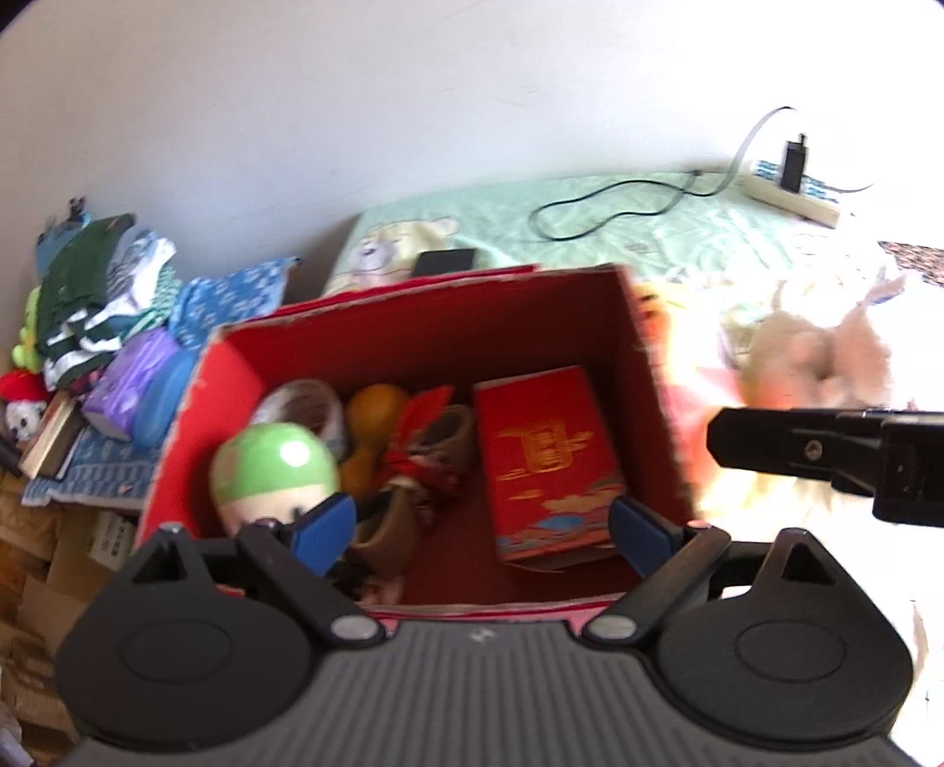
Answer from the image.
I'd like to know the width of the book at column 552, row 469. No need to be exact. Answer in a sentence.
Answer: The physical width of the book at column 552, row 469 comes out to 8 centimetres.
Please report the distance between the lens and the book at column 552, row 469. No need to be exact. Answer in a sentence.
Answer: Seen from the camera, the book at column 552, row 469 lies at a depth of 27 centimetres.
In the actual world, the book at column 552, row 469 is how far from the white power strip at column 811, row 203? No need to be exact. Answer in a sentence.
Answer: The book at column 552, row 469 and the white power strip at column 811, row 203 are 54 centimetres apart.
